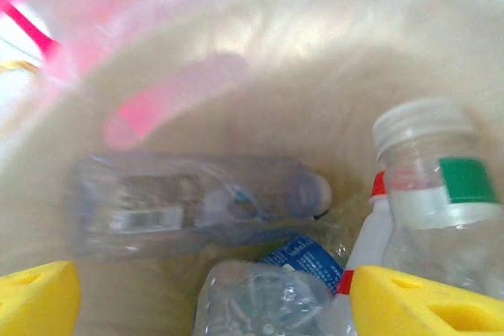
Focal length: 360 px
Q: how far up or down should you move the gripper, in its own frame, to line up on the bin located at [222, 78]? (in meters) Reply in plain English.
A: Should be 0.024 m up.
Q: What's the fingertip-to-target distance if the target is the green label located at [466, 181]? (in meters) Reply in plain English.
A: Distance is 0.109 m.
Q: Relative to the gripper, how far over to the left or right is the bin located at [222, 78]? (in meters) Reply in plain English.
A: Just about 0.003 m right.
